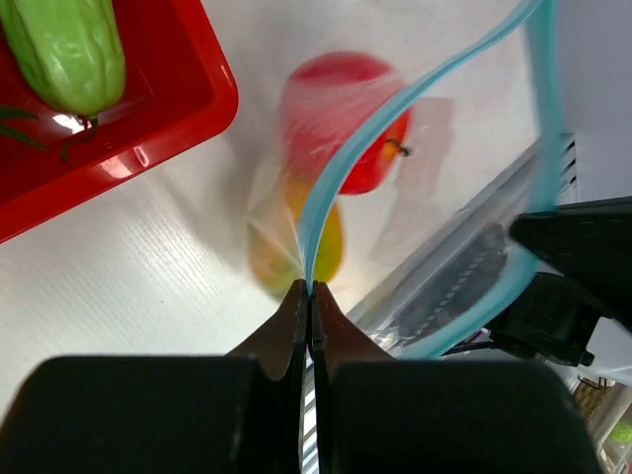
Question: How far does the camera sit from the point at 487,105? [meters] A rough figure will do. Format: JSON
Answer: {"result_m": 0.44}

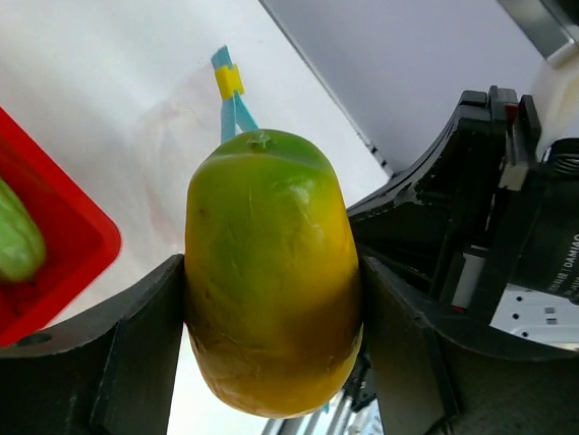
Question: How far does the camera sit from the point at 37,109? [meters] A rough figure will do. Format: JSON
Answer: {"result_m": 0.33}

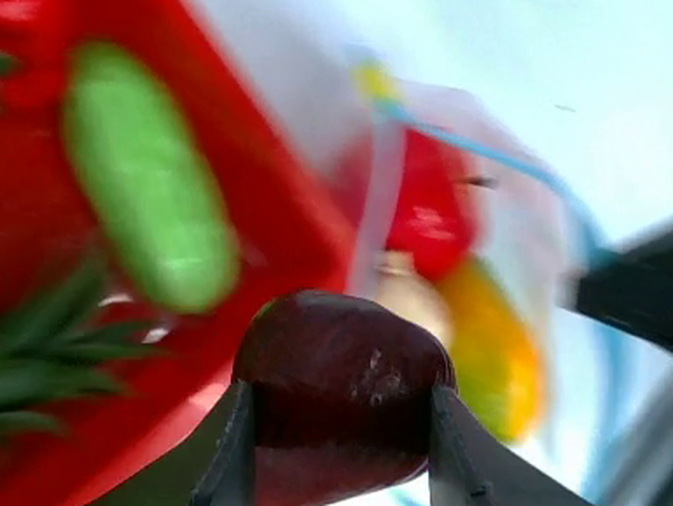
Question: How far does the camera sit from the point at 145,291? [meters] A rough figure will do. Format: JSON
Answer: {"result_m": 0.30}

